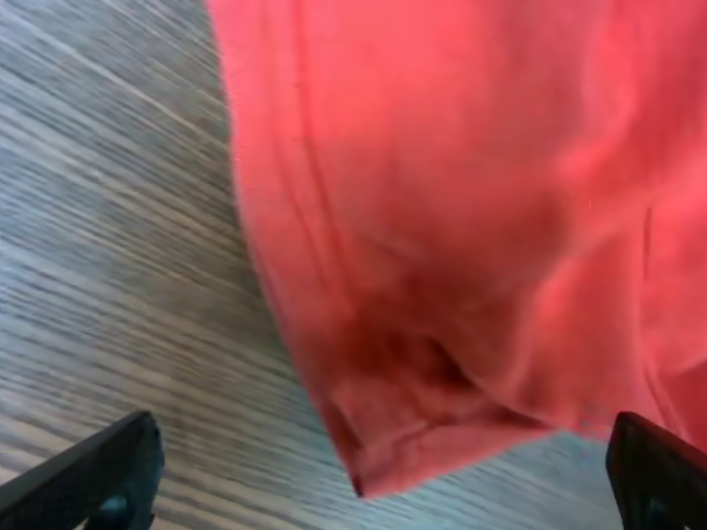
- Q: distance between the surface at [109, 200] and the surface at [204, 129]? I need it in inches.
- Approx. 0.9in
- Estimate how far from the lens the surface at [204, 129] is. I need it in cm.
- Approx. 9.3cm
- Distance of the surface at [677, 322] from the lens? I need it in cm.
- Approx. 12.9cm
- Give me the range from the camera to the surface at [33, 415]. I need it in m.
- Approx. 0.102m
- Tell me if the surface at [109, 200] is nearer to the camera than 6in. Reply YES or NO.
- YES
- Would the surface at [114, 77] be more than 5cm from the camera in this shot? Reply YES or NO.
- YES
